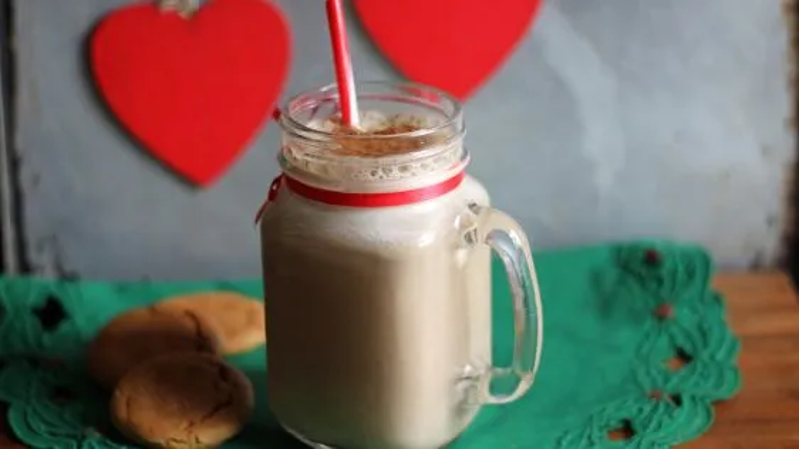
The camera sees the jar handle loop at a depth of 0.675 meters.
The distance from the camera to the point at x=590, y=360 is 0.759 meters.
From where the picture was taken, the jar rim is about 0.715 meters away.
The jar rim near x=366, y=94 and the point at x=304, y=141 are 0.067 meters apart.
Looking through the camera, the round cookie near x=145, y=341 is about 0.744 meters away.
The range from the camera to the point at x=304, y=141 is 0.656 meters.
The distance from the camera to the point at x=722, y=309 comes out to 0.784 meters.
